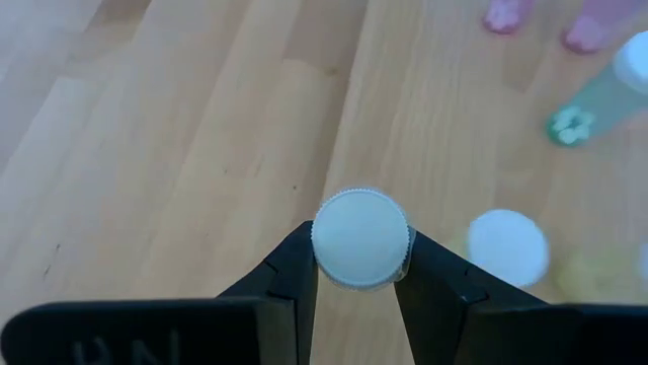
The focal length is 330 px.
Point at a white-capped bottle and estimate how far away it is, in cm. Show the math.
Position in the image: (360, 240)
Endpoints: (350, 289), (373, 189)
Apparent size = sqrt((373 - 350)^2 + (289 - 189)^2) = 103 px
Real size: about 2.8 cm
Depth = focal length * real size / apparent size = 330 * 2.8 / 103 = 9.0 cm
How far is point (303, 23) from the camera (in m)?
0.281
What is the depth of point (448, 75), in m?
0.205
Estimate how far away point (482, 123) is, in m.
0.194
